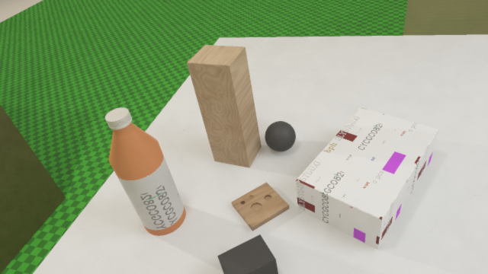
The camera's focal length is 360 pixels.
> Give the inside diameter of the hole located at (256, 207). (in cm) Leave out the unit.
1.9
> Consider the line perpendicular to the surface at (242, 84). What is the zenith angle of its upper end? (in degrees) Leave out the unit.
90
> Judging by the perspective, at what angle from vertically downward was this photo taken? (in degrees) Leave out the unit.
51
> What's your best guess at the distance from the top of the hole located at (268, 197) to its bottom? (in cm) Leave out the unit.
0.4
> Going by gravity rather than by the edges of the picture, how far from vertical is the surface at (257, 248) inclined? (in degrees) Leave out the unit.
90
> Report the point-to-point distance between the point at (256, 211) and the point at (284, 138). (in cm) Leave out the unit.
14.3
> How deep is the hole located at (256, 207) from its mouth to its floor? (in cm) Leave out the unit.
0.4
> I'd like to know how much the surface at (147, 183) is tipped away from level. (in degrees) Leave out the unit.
90
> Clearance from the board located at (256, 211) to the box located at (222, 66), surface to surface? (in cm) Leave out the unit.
5.5
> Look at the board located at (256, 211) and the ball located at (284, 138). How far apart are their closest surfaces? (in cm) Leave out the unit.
7.1
